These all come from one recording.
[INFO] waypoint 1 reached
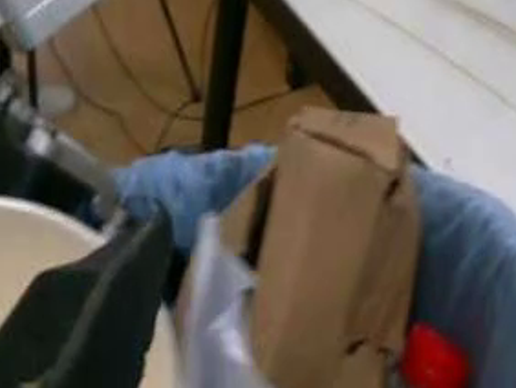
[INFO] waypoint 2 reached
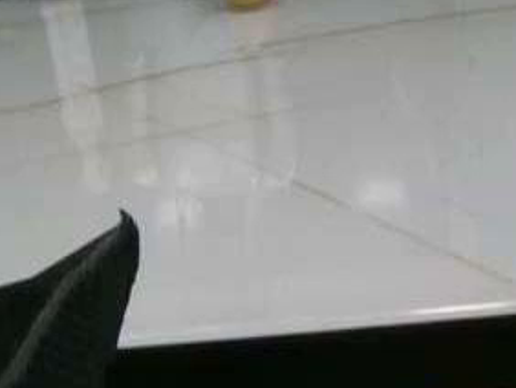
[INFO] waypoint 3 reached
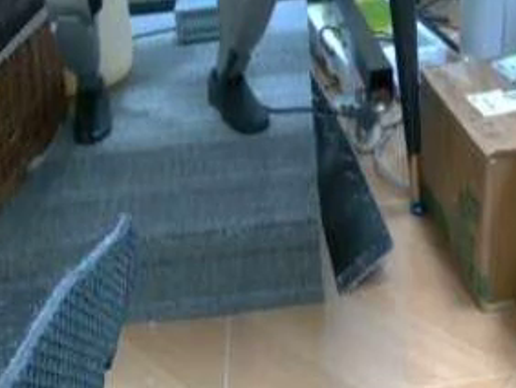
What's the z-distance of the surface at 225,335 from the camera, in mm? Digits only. 939
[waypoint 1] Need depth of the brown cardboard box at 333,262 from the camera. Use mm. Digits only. 204
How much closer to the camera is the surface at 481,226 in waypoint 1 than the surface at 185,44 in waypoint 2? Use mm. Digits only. 385
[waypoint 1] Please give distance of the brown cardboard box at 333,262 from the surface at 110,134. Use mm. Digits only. 1731
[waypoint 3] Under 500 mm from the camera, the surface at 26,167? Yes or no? No.
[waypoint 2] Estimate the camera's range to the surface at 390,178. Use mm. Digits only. 354
